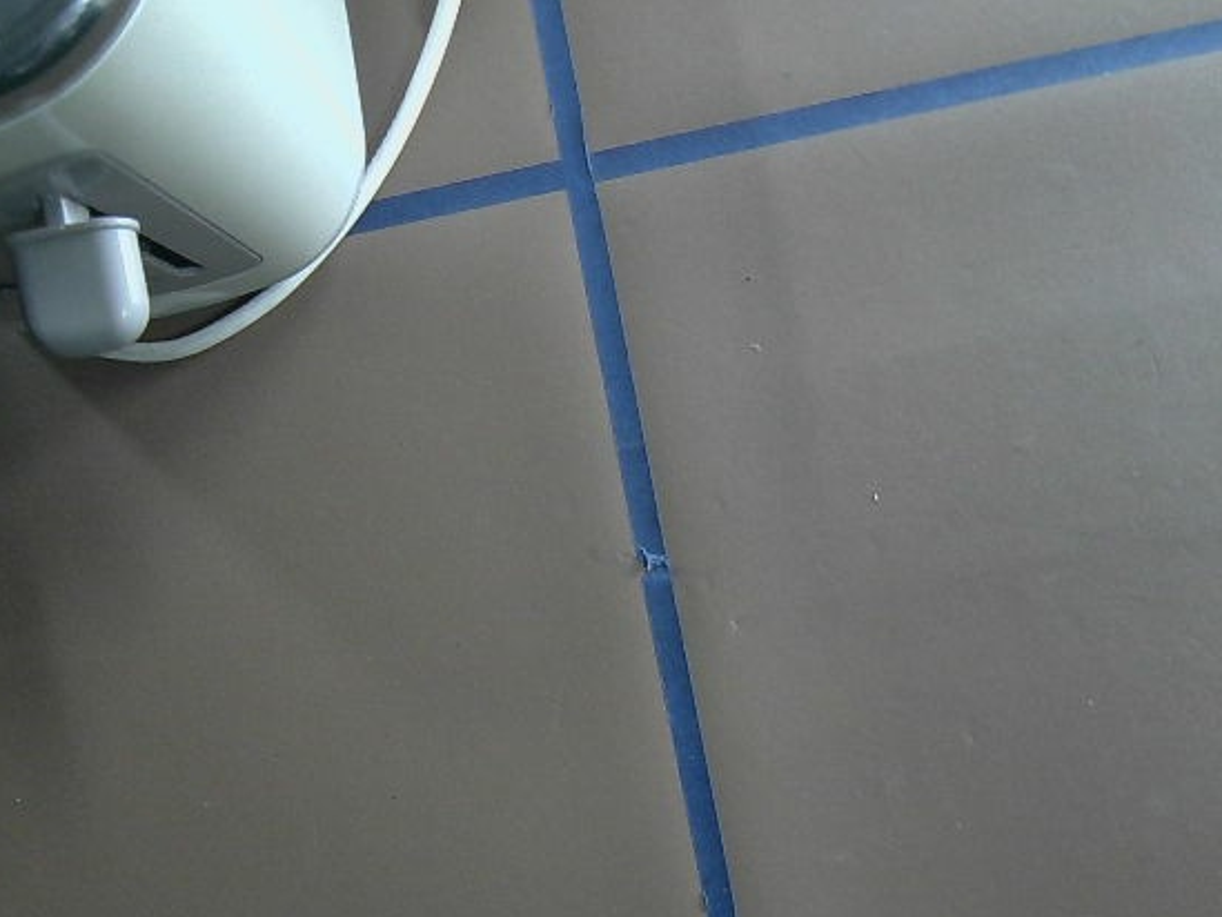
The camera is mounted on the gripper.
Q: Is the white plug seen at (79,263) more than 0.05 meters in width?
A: no
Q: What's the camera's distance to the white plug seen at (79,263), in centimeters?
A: 21.5 centimeters
